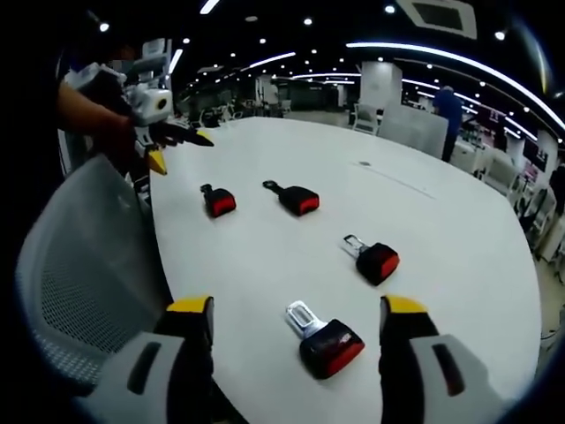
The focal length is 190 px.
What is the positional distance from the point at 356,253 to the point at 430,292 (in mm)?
129

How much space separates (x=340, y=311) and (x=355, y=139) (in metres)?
0.893

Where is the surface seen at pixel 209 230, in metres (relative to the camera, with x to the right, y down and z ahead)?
(-0.133, 0.023, 0.296)

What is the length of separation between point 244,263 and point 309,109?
20.352 feet

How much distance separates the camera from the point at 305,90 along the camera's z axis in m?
5.011

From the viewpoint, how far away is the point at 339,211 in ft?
1.120

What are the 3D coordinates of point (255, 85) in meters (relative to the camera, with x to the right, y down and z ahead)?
(-1.051, -4.239, 4.847)

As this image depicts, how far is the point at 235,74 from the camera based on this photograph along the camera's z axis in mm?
4452

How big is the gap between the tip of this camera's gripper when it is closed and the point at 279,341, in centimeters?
7.0

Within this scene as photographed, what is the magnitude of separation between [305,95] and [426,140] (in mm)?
5534

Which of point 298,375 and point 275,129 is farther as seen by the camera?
point 275,129

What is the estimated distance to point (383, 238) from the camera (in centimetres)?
28.0

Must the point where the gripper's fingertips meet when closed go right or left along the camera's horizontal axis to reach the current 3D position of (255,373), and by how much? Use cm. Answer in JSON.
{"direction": "left", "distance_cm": 3.4}

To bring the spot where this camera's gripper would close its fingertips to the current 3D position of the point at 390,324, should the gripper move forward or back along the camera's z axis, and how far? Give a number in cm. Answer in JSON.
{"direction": "back", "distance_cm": 6.7}

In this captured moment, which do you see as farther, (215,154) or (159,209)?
(215,154)

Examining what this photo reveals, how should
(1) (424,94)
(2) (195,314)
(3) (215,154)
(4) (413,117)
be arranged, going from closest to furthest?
1. (2) (195,314)
2. (3) (215,154)
3. (4) (413,117)
4. (1) (424,94)

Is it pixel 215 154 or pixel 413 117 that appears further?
pixel 413 117

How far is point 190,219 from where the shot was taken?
1.055ft

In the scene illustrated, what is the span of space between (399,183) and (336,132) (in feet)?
2.107

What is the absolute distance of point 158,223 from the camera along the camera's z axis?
0.314 metres

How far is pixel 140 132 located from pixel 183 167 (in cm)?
35.8

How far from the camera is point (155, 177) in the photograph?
520mm

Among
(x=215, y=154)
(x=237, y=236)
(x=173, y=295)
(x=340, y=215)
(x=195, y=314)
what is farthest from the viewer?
(x=215, y=154)

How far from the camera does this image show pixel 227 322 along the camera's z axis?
0.559ft

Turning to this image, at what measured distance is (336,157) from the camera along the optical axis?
23.37 inches

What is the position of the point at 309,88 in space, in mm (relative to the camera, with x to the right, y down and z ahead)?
(679, -4136, 4962)

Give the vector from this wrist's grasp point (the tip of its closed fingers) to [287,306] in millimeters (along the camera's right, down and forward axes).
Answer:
(-5, 37, 66)
